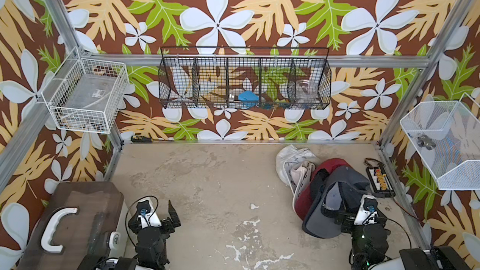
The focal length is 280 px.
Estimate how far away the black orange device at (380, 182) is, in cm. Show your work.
Edges: (374, 166), (385, 198)
Actual size ≈ 13.5 cm
Apparent size = sqrt((385 - 374)^2 + (198 - 166)^2) = 34 px
Depth = focal length * actual size / apparent size = 280 * 13.5 / 34 = 111.2 cm
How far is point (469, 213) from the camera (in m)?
0.802
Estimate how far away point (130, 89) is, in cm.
107.2
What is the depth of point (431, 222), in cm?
98.0
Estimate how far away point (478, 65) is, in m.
0.778
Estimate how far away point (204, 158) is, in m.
1.181
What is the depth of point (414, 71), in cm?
100.3
